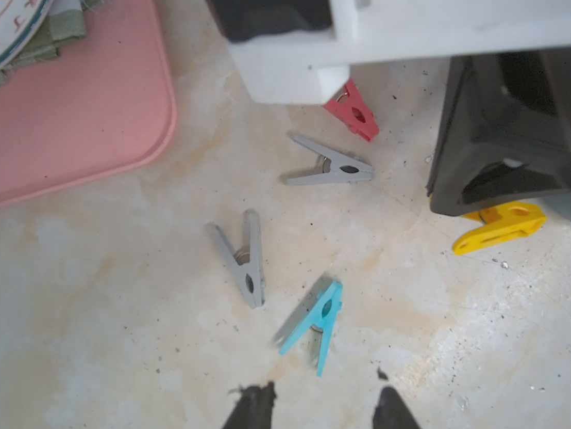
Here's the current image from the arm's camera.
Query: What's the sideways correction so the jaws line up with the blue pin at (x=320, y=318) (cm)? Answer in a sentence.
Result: My estimate is 0.7 cm right.
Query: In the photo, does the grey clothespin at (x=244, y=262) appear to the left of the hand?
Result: yes
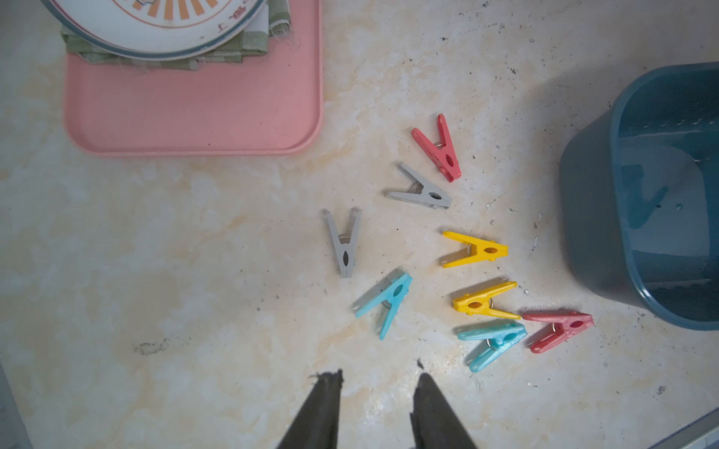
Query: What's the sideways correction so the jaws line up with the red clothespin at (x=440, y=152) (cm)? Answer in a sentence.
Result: My estimate is 6.3 cm right.
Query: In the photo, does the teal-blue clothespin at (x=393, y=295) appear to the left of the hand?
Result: no
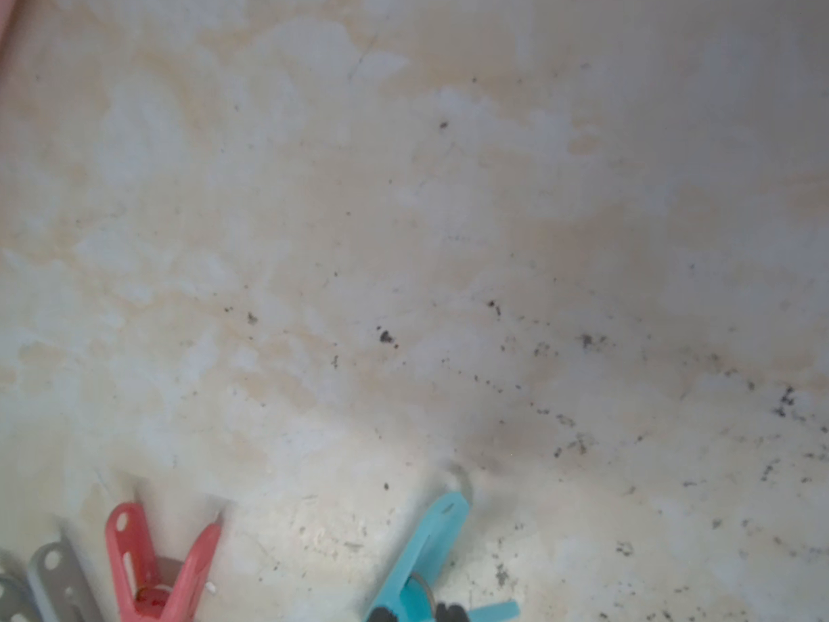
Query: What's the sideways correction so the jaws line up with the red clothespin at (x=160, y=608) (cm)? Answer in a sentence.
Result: My estimate is 8.0 cm left.
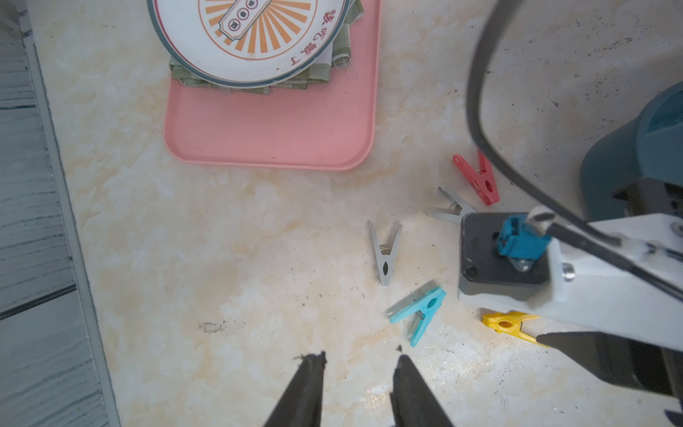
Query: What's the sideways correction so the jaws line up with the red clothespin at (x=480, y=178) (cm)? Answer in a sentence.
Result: My estimate is 12.2 cm right.
